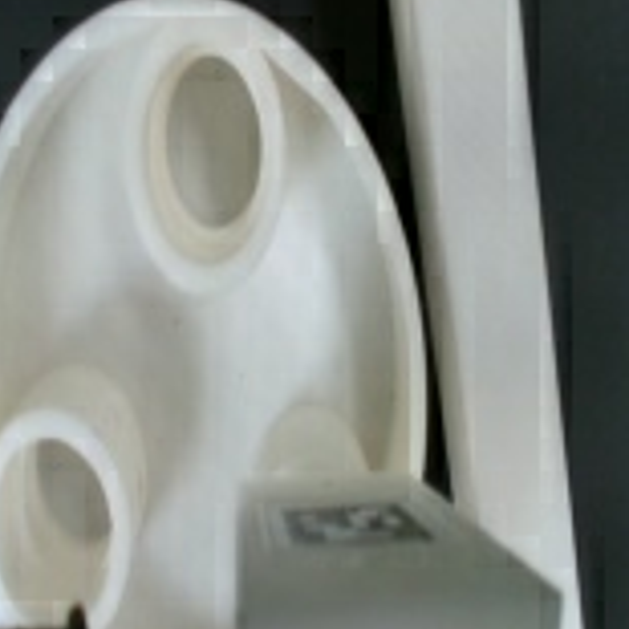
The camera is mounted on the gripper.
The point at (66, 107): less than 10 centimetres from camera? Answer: no
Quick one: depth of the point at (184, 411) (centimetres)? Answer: The distance from the camera to the point at (184, 411) is 15.9 centimetres.
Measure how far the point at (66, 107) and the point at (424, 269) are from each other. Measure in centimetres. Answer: As the crow flies, the point at (66, 107) to the point at (424, 269) is 8.5 centimetres.
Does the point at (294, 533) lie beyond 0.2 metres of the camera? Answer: no
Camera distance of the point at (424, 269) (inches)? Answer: In camera coordinates, the point at (424, 269) has a depth of 5.8 inches.
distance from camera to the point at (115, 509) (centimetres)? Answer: The point at (115, 509) has a depth from the camera of 14.2 centimetres.
